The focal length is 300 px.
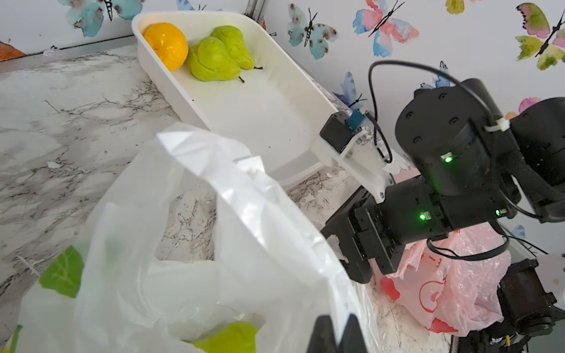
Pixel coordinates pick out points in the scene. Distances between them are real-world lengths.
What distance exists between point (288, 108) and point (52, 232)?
404 mm

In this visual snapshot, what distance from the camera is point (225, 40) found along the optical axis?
0.57m

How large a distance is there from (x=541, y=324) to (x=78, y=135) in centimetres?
65.6

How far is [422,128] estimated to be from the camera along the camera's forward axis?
7.65 inches

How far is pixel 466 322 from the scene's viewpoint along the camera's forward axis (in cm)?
39.5

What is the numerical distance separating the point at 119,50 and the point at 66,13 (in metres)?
0.08

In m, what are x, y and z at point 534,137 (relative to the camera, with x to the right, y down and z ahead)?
(0.179, -0.026, 0.189)

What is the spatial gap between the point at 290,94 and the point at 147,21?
0.27 metres

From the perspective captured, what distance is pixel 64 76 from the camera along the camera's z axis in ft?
1.54

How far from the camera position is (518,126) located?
20.2 centimetres

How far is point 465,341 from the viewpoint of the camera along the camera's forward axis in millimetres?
463

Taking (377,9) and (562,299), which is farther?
(377,9)

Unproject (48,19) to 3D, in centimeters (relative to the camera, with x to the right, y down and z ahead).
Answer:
(-32.5, -21.1, 47.5)

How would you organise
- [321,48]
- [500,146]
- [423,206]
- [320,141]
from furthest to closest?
[321,48] → [320,141] → [423,206] → [500,146]

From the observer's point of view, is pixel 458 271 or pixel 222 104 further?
pixel 222 104

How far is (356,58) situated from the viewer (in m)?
0.72

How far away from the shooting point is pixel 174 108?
507 mm

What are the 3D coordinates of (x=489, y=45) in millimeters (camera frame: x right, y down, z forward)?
(420, -250, 545)

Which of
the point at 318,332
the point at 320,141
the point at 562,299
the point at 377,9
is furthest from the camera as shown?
the point at 377,9

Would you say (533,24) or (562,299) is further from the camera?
(533,24)

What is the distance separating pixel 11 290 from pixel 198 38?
437 millimetres

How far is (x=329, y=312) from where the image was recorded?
0.10 m

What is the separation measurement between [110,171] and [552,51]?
75.3 cm
